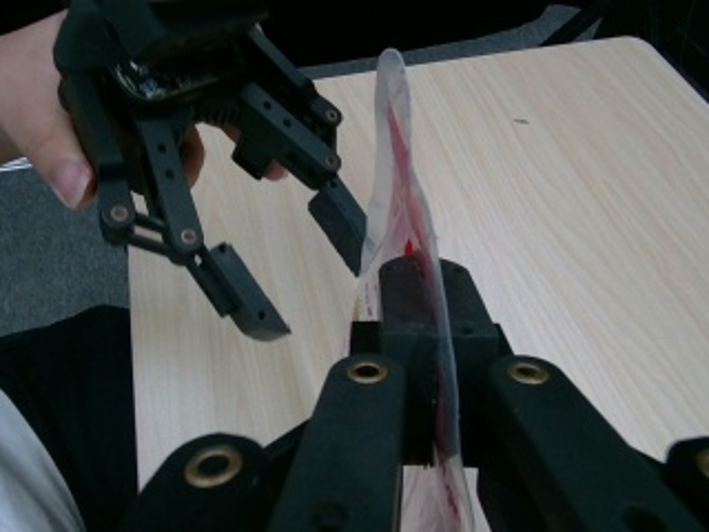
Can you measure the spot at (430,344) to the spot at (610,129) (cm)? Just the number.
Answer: 48.7
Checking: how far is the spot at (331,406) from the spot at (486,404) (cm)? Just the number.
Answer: 2.4
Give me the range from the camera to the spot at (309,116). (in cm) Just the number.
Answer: 21.2
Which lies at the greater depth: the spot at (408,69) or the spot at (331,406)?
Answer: spot at (408,69)
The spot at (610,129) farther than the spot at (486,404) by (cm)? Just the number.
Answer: 40.0
